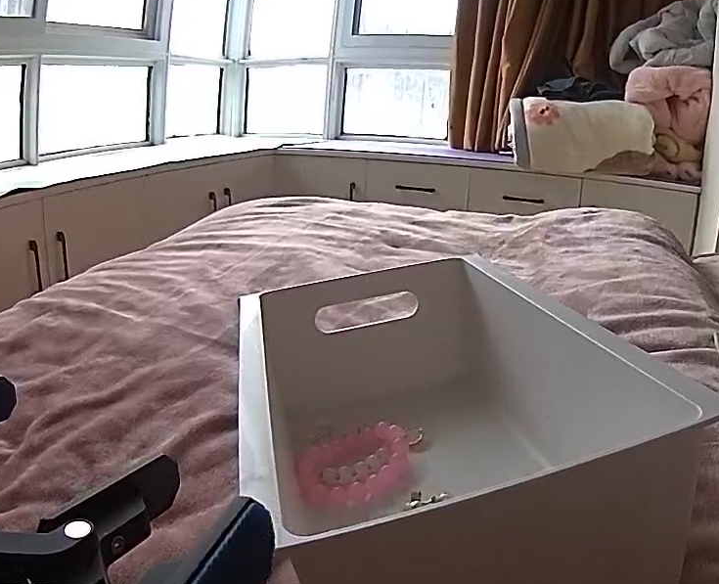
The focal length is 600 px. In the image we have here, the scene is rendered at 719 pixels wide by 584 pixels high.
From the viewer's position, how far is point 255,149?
202.8 cm

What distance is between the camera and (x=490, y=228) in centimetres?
93.3

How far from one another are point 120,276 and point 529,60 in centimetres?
180.9

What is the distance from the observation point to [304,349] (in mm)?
455

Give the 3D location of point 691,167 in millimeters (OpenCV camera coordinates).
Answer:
(1027, -412, 1666)

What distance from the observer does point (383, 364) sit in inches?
18.49

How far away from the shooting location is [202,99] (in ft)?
8.817

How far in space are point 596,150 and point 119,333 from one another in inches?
60.82

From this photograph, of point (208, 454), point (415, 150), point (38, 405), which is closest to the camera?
point (208, 454)

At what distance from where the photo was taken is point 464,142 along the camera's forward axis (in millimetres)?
2331

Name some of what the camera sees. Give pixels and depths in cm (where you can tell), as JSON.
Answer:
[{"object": "pink bead bracelet", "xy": [354, 460]}, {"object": "white plastic bin", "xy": [518, 534], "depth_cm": 18.5}]

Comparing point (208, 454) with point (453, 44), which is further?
point (453, 44)

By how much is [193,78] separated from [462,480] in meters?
2.631

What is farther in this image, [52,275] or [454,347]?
[52,275]

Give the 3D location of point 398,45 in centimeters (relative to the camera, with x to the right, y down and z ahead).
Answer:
(12.6, -106.7, 246.6)

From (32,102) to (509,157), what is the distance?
1.718 meters

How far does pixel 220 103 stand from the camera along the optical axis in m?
2.816

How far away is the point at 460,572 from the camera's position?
0.185 metres
